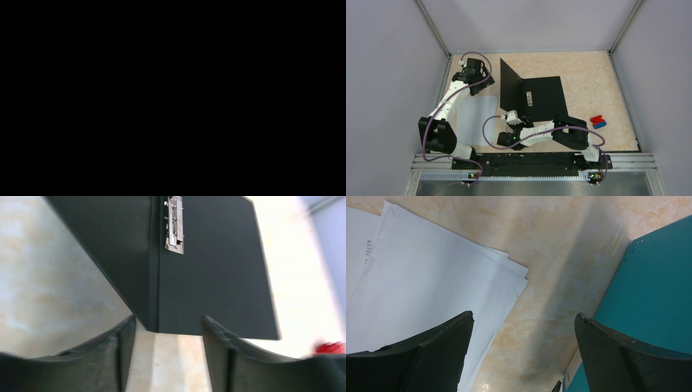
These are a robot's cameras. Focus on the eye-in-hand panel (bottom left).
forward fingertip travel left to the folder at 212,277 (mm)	103
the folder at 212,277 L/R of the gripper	right
